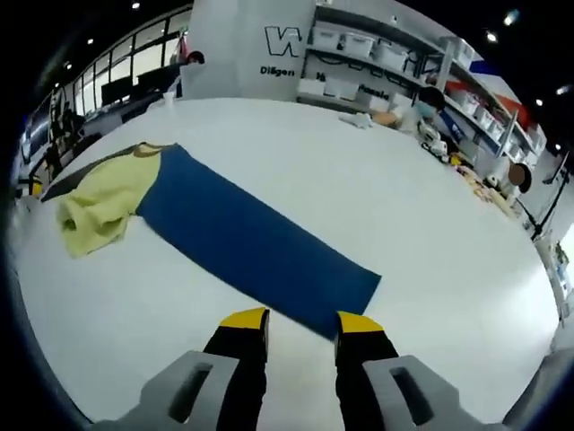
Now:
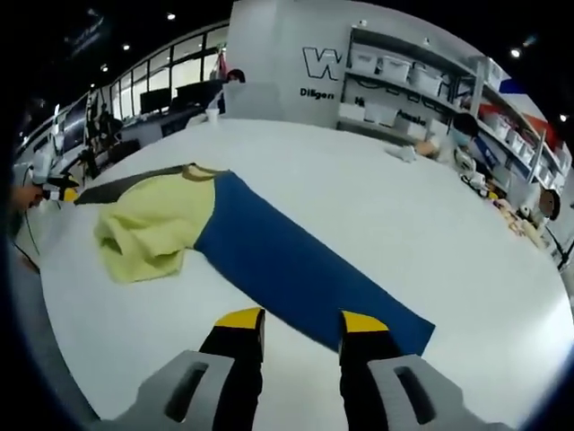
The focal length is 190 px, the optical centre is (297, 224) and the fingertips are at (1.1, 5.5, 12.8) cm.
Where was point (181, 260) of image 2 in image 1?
[125, 226]
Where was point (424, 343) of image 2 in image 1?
[371, 298]
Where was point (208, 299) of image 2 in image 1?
[155, 266]
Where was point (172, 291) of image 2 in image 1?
[120, 259]
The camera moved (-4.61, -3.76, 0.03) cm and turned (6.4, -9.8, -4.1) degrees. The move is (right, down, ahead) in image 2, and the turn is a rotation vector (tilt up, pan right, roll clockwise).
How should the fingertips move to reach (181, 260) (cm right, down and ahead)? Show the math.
Same point in image 1: (125, 226)
Lens distortion: too large to triangulate
Depth by eye ≈ 20.9 cm
Right of the camera ≈ -14.9 cm
Down from the camera ≈ 4.6 cm
Offset = (right, down, depth) − fingertips = (-14.9, 4.6, 20.9) − (1.1, 5.5, 12.8) = (-16.0, -0.9, 8.1) cm
Between the fingers? no
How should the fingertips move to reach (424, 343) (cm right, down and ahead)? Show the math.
Same point in image 1: (371, 298)
Lens distortion: too large to triangulate
Depth by eye ≈ 14.5 cm
Right of the camera ≈ 14.2 cm
Down from the camera ≈ 13.2 cm
Offset = (right, down, depth) − fingertips = (14.2, 13.2, 14.5) − (1.1, 5.5, 12.8) = (13.1, 7.7, 1.7) cm
Between the fingers? no
